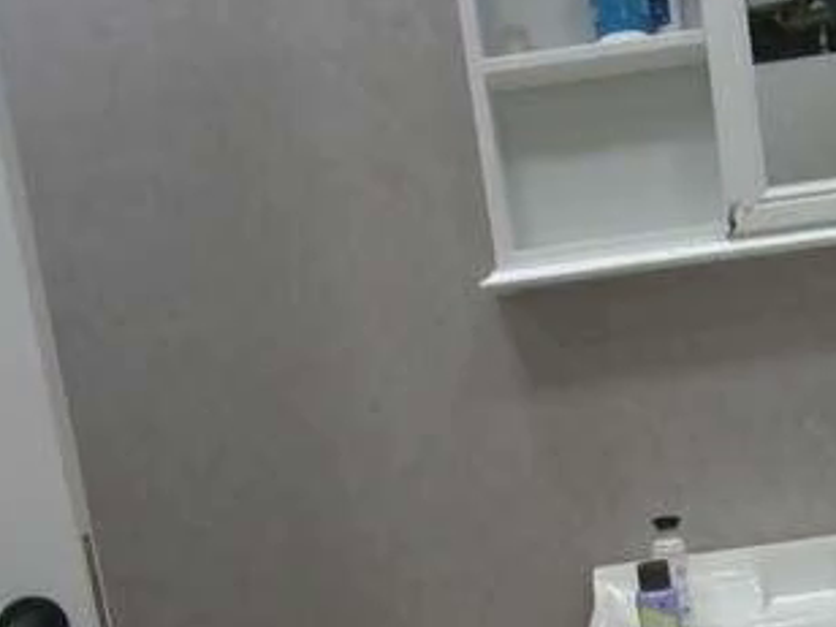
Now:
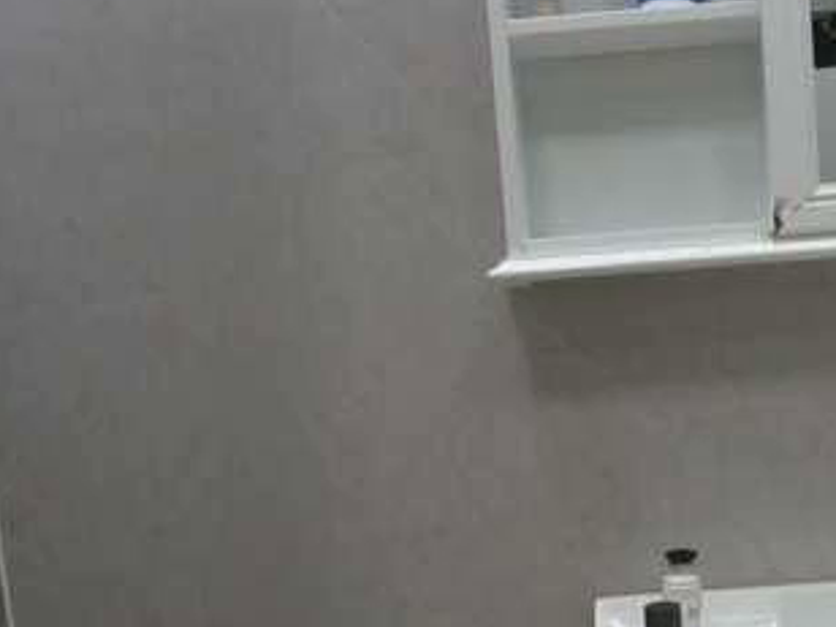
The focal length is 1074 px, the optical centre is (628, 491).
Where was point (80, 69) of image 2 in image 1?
[100, 122]
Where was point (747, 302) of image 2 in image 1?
[711, 295]
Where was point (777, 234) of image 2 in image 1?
[732, 234]
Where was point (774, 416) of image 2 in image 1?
[742, 395]
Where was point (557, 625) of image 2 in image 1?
[559, 595]
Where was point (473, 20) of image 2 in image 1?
[451, 59]
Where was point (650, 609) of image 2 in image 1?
[641, 568]
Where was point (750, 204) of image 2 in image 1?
[707, 209]
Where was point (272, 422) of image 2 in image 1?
[293, 428]
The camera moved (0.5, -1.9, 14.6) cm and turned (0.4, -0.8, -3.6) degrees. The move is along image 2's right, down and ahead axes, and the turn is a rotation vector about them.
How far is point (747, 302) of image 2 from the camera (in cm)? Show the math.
In image 1: (711, 295)
Lens distortion: small
Without the rotation = (711, 295) rotated by (-0.4, 0.8, 3.6) degrees = (738, 309)
Disparity in x = 738 - 747 = -9 px, too small to triangulate
Depth ≈ 119.3 cm
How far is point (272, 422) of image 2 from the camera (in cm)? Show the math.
In image 1: (293, 428)
Lens distortion: small
Without the rotation = (293, 428) rotated by (-0.4, 0.8, 3.6) degrees = (314, 415)
Disparity in x = 314 - 272 = 42 px
Pixels from centre = 314 - 628 = -314 px
Depth = (focal length · move right - pixels from centre · move ahead) / disparity = (1074 · 0.5 - (-314) · 14.6) / 42 = (537 - (-4584.4)) / 42 = 5121.4 / 42 = 121.9 cm
